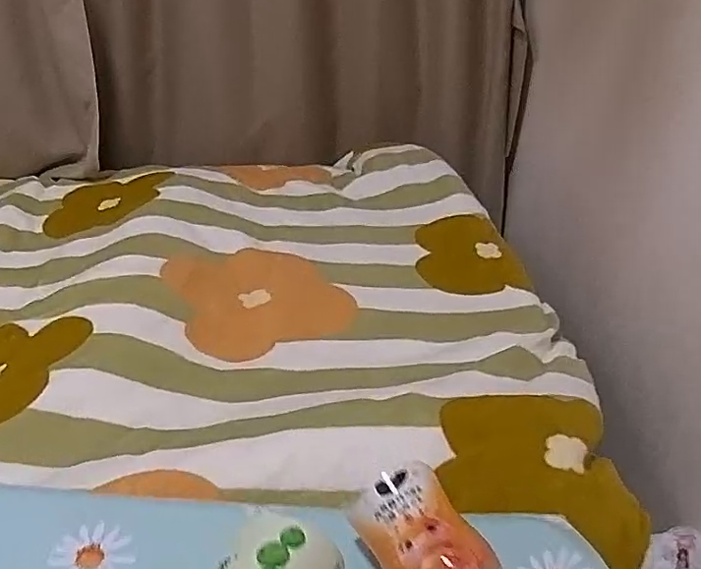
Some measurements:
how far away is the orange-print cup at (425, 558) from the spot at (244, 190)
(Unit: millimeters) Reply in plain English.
The segment joining the spot at (244, 190) and the orange-print cup at (425, 558) has a length of 1052 millimeters.
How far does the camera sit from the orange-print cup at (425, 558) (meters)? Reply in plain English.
The distance from the camera to the orange-print cup at (425, 558) is 0.286 meters.
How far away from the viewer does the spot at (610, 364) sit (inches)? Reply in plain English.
The range from the camera to the spot at (610, 364) is 38.8 inches.
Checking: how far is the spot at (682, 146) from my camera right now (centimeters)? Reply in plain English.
Seen from the camera, the spot at (682, 146) lies at a depth of 78.8 centimeters.
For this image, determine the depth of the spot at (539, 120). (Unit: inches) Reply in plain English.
Along the camera's viewing axis, the spot at (539, 120) is 50.6 inches out.
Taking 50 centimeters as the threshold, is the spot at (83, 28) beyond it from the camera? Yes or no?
yes
